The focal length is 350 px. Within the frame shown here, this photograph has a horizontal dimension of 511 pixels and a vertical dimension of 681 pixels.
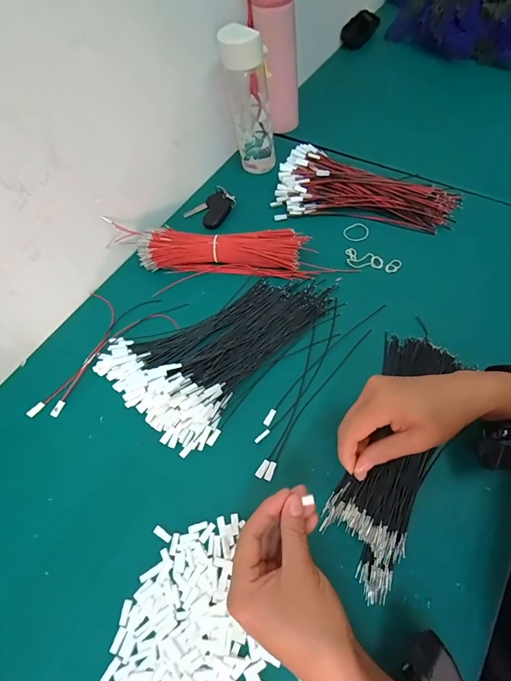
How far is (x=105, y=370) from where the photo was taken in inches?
18.13

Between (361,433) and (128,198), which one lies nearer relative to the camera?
(361,433)

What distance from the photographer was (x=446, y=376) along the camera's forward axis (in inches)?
11.89

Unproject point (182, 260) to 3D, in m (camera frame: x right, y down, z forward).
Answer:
(-0.103, -0.114, 0.524)

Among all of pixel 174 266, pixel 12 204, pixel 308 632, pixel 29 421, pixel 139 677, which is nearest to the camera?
pixel 308 632

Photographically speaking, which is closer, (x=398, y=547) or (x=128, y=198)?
(x=398, y=547)

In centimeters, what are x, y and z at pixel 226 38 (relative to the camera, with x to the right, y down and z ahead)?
(-3.5, -39.5, 47.6)

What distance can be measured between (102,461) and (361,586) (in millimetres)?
304

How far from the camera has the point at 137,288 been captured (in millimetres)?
536

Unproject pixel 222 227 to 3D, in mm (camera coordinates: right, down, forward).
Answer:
(-51, -183, 585)

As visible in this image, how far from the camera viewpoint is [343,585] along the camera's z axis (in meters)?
0.318

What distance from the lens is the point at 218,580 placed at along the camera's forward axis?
1.092 ft

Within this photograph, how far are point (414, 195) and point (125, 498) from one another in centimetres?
55.4

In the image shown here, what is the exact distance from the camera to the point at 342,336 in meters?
0.449

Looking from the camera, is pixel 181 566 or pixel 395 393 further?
pixel 181 566

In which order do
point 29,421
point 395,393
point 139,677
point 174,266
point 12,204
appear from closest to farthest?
point 395,393
point 139,677
point 12,204
point 29,421
point 174,266

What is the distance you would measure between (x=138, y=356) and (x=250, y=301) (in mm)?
160

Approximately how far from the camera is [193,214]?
598 mm

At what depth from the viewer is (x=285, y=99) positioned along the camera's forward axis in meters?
0.623

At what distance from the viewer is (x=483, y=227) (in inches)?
20.02

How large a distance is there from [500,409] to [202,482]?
0.301 meters

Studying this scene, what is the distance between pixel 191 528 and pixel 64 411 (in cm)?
21.5

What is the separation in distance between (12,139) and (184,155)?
10.29 inches
